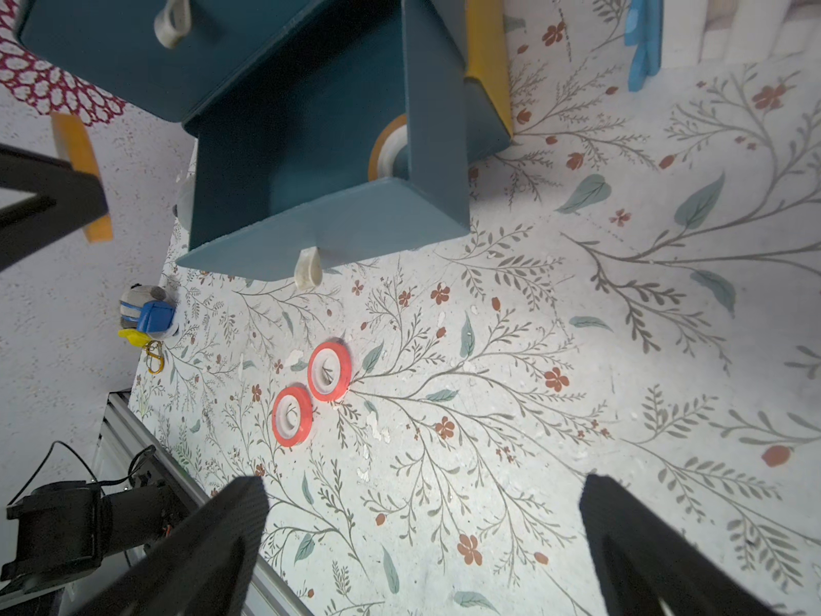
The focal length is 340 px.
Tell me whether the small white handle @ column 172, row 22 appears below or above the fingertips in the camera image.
The small white handle @ column 172, row 22 appears above the fingertips in the camera image.
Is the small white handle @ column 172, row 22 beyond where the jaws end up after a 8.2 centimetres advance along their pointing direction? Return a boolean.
True
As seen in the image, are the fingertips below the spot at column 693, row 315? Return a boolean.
True.
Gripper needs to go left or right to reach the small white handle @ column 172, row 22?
It's left for the small white handle @ column 172, row 22.
